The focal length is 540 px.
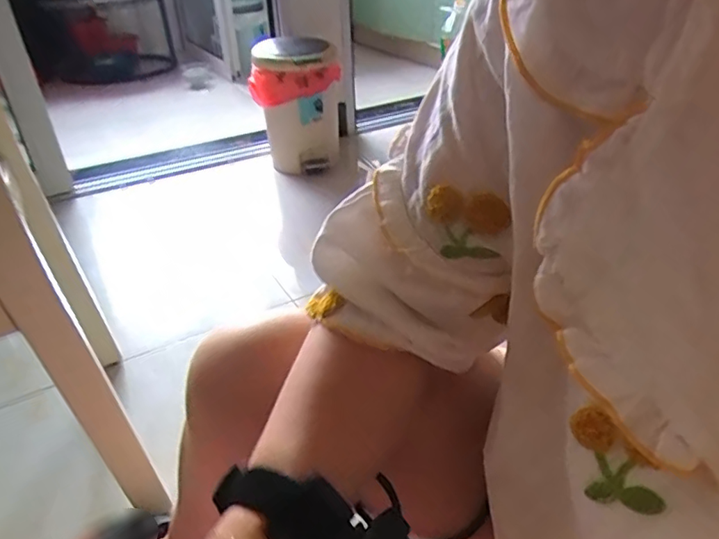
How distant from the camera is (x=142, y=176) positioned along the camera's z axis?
1650mm

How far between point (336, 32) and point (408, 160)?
50.45 inches

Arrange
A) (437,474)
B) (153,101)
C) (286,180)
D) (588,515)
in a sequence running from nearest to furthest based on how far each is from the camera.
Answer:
(588,515) < (437,474) < (286,180) < (153,101)

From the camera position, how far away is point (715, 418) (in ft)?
0.661

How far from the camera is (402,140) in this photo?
0.333m

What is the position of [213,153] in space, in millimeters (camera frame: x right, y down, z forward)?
(-441, -350, 1649)

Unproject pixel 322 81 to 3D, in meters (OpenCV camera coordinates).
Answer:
(-0.095, -0.479, 1.388)

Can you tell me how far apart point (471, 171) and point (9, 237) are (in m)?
0.667

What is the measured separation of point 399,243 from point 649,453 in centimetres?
15.6

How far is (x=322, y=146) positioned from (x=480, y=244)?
1.303 metres

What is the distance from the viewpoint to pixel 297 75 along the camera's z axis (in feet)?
4.389

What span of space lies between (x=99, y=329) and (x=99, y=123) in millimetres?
1082

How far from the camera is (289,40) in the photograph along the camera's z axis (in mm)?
1365

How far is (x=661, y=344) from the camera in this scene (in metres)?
0.208

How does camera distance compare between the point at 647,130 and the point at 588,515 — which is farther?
the point at 588,515

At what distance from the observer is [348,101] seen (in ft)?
5.410

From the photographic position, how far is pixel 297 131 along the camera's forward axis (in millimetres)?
1541

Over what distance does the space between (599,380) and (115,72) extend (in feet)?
7.743

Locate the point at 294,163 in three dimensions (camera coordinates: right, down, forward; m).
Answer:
(-0.188, -0.307, 1.578)

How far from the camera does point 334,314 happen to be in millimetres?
316

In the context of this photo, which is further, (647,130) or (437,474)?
(437,474)

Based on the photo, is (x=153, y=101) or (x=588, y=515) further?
(x=153, y=101)

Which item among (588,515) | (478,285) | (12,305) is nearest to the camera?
(588,515)
